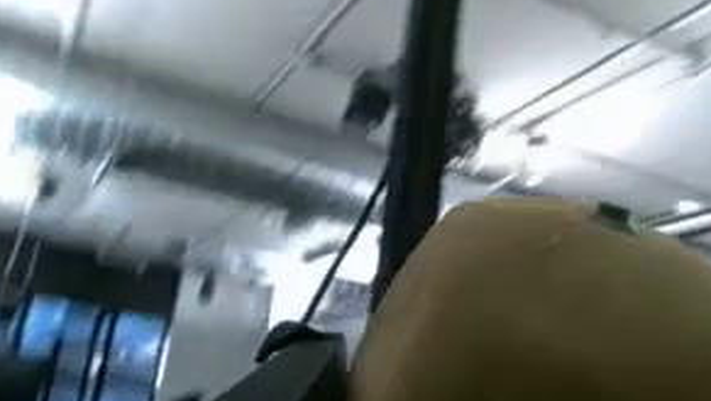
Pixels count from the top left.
Going by depth from the camera, is the spot at 533,50 the nearer one relative to the spot at 67,138? Reply YES or NO.
YES

Going by depth from the camera, is the spot at 147,385 the nearer one relative to the spot at 279,59? Reply YES or NO.
NO

Going by depth from the camera, is the spot at 177,358 the nearer one relative to the spot at 531,18? Reply YES or NO.
NO

